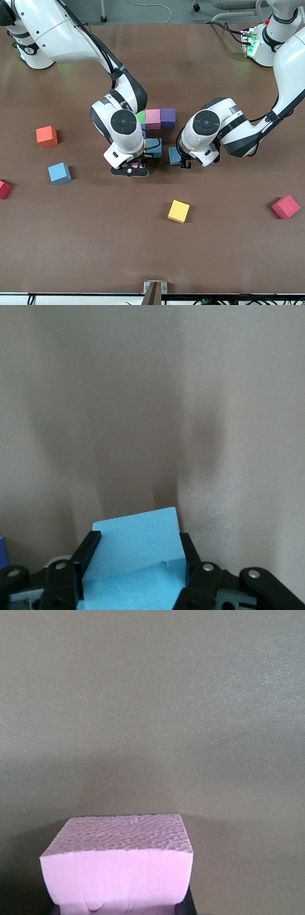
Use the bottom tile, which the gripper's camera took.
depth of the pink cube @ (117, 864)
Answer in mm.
It's about 127 mm away.
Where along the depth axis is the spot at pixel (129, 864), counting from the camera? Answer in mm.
About 128 mm.
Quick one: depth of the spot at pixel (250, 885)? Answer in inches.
Somewhere near 8 in.
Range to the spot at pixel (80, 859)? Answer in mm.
127 mm, roughly.
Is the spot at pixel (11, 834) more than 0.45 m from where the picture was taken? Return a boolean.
False
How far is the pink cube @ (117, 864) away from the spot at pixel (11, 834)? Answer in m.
It's about 0.09 m.
